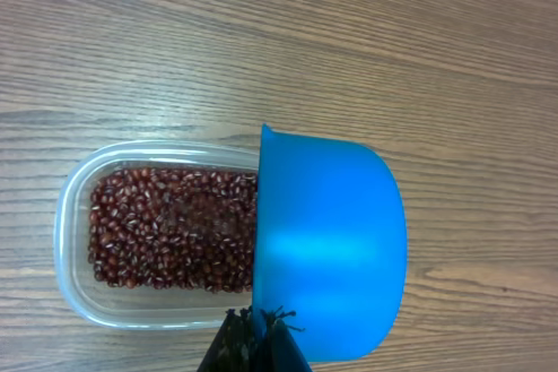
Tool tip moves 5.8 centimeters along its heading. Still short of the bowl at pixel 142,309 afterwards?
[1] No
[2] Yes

2

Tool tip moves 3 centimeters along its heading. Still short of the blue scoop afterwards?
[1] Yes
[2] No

2

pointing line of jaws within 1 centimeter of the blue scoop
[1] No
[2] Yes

1

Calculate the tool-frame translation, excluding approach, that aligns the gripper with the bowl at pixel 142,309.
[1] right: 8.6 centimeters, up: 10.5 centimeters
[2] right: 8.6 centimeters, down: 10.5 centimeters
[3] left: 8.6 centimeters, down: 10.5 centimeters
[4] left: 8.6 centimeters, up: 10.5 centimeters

3

